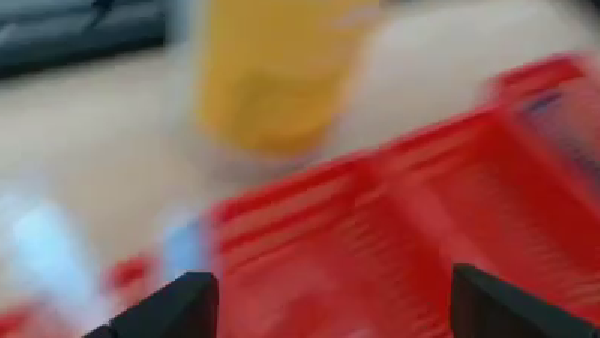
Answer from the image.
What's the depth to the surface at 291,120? 27.7 cm
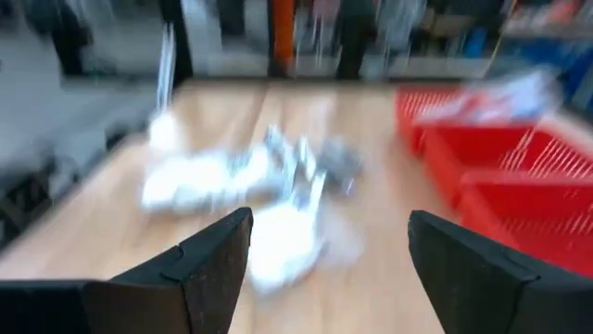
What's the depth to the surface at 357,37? 60.9 cm
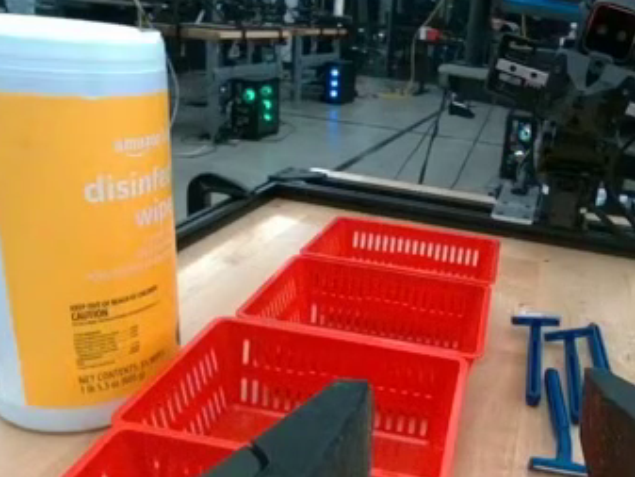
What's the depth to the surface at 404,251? 54.5 cm
